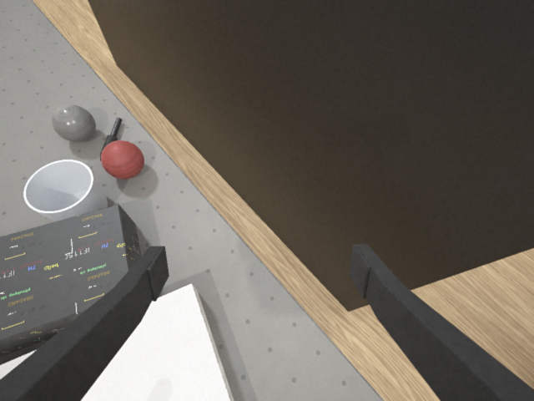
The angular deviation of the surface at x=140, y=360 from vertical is 90°.
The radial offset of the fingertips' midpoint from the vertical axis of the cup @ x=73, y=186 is 0.19m.
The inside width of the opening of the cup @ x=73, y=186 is 0.05m.
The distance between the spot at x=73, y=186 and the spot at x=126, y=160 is 0.06m.
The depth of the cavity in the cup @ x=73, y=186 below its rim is 0.04m.
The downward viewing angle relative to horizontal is 61°.
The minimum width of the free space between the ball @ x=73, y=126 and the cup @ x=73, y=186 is 0.05m.
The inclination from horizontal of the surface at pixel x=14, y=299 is 0°.
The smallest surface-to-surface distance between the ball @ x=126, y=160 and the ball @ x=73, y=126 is 0.04m.
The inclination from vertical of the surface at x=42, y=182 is 3°.
